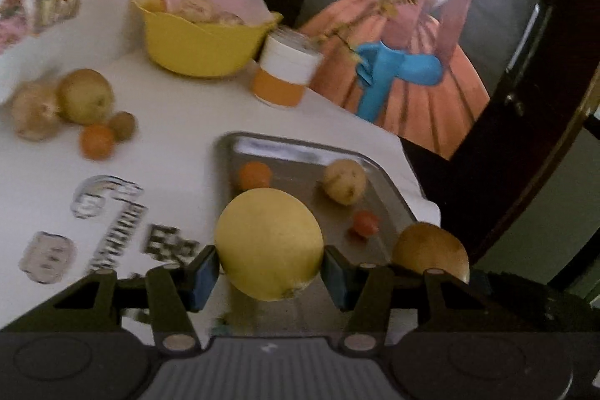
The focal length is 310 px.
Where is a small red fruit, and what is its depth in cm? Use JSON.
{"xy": [366, 222], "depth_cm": 26.7}
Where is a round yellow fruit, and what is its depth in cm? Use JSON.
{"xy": [269, 243], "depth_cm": 12.5}
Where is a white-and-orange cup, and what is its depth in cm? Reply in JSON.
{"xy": [286, 74], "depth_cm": 40.7}
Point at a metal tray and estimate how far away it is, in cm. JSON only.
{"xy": [390, 195], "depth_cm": 32.8}
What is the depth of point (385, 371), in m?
0.049
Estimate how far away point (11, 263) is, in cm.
13.5
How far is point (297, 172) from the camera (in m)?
0.324
